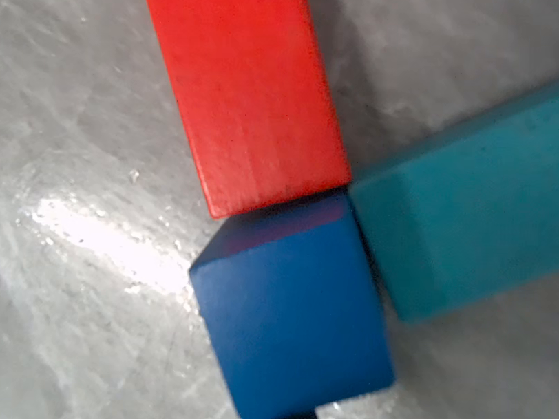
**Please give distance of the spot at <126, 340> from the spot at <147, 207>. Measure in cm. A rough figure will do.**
Somewhere around 3 cm.

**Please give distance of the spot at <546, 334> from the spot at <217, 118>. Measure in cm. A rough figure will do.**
Somewhere around 9 cm.

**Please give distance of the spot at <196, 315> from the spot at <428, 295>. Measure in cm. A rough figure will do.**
Somewhere around 6 cm.

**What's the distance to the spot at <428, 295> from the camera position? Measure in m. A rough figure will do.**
0.10 m or so.

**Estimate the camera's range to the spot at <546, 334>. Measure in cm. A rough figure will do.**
Approximately 11 cm.

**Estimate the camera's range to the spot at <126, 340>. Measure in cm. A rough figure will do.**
Somewhere near 12 cm.

